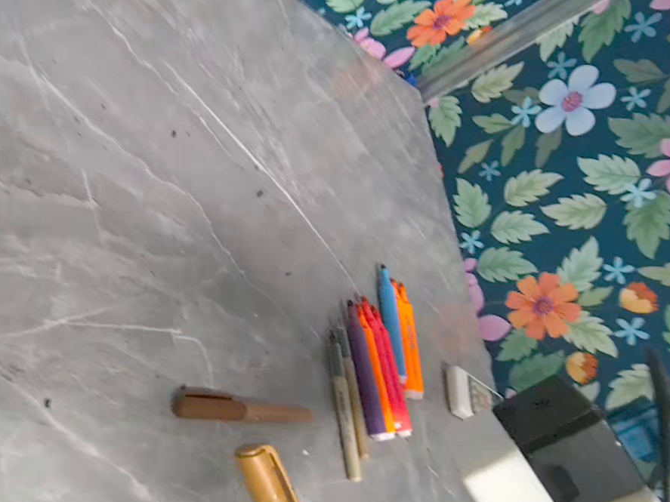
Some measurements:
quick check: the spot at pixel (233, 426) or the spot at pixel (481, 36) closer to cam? the spot at pixel (233, 426)
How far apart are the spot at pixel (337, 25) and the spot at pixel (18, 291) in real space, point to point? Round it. about 63 cm
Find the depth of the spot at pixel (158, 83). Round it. about 39 cm
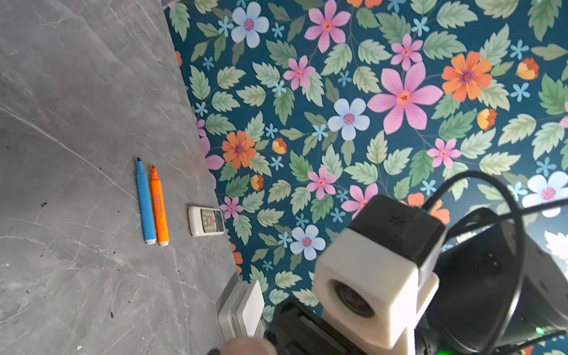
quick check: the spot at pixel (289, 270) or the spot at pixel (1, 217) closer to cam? the spot at pixel (1, 217)
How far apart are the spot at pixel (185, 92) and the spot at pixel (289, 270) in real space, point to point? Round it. about 49 cm
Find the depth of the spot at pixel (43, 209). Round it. about 28 cm
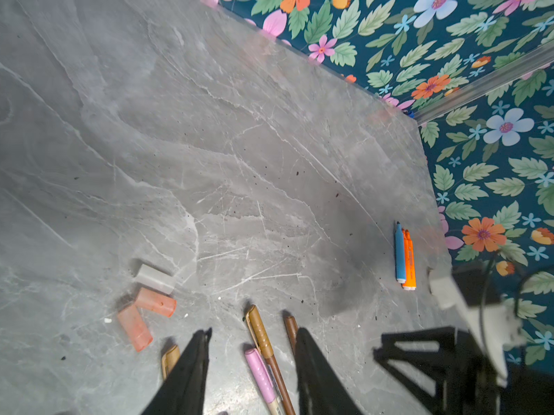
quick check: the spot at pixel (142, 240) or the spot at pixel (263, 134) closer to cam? the spot at pixel (142, 240)
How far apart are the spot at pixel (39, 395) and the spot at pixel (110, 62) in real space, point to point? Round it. about 30 cm
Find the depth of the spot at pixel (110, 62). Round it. about 24 cm
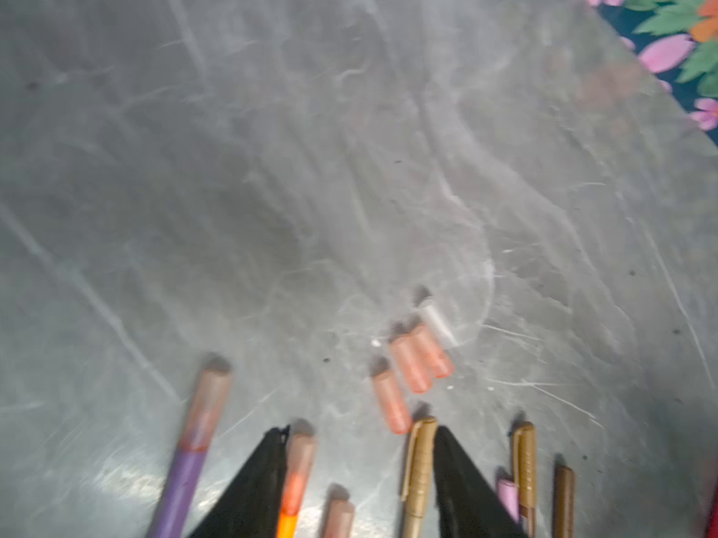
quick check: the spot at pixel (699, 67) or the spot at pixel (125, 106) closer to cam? the spot at pixel (125, 106)
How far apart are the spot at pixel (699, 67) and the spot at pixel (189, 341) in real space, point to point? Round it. about 62 cm
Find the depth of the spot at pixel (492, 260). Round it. about 25 cm
